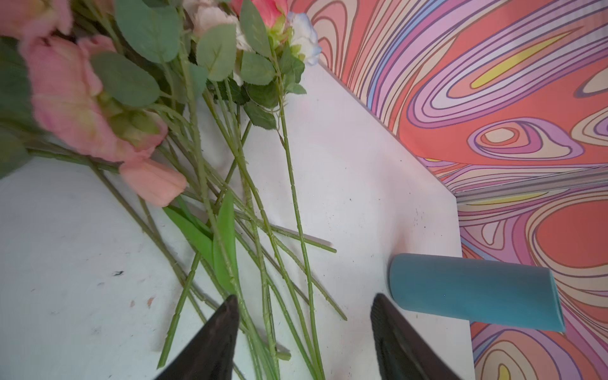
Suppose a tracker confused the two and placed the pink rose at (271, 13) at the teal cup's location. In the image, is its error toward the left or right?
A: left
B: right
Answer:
B
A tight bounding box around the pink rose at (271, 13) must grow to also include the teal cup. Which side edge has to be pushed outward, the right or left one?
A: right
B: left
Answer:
A
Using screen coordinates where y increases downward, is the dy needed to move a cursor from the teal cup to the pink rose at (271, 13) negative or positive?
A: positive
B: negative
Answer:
B
